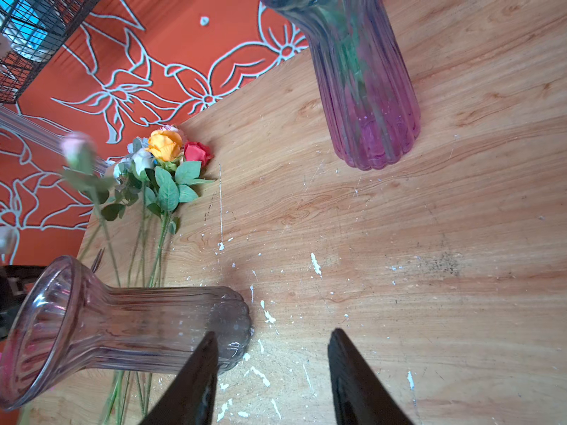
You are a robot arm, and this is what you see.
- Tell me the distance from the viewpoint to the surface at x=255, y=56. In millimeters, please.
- 521 mm
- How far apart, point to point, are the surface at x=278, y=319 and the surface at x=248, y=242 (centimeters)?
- 12.0 cm
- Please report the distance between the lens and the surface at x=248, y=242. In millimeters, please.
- 380 mm
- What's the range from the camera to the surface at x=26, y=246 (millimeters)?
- 619 mm
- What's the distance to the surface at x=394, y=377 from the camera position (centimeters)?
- 23.5 cm
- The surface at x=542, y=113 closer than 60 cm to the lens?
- yes
